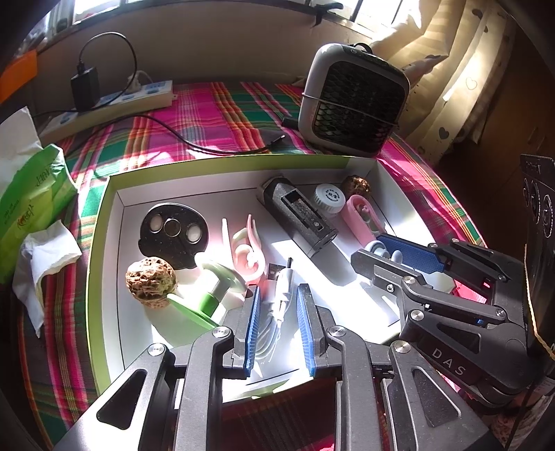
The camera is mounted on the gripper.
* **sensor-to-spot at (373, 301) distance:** 14.2 cm
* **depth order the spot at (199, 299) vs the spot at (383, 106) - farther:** the spot at (383, 106)
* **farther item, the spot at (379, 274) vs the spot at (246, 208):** the spot at (246, 208)
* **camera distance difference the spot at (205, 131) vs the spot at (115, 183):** 9.8 cm
